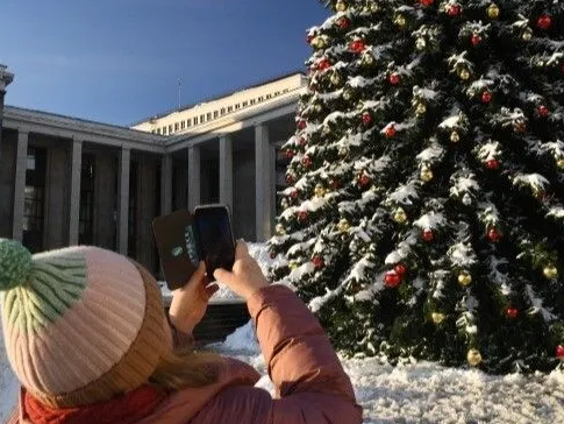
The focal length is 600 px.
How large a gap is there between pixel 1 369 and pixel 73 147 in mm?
34609

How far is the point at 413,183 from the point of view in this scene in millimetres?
8205

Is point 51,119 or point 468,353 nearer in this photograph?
point 468,353

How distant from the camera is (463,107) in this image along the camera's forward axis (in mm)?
8402

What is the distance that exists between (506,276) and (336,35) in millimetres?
4807

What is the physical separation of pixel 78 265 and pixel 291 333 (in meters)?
0.54

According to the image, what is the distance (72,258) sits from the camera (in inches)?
49.9

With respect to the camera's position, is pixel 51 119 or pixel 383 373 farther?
pixel 51 119

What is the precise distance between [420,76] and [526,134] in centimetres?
169

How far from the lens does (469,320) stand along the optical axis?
7193mm

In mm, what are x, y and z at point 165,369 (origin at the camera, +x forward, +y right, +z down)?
(1340, -254, 345)

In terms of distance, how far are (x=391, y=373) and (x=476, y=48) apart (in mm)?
4624

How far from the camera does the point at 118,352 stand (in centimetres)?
125

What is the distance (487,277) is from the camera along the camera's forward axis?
7596 mm

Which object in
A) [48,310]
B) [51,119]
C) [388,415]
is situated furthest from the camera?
[51,119]

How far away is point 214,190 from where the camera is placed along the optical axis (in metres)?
43.6

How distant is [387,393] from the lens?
6.43 m

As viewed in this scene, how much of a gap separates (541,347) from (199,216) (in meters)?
6.69

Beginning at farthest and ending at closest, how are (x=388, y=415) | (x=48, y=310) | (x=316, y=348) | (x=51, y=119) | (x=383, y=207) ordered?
(x=51, y=119) → (x=383, y=207) → (x=388, y=415) → (x=316, y=348) → (x=48, y=310)

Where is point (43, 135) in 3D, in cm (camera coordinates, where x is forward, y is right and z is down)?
(3819, -1498, -481)

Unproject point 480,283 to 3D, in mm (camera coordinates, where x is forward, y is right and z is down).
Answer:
(7808, 2601, 935)

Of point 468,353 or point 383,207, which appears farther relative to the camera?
point 383,207

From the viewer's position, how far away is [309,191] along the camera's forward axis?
32.3 ft
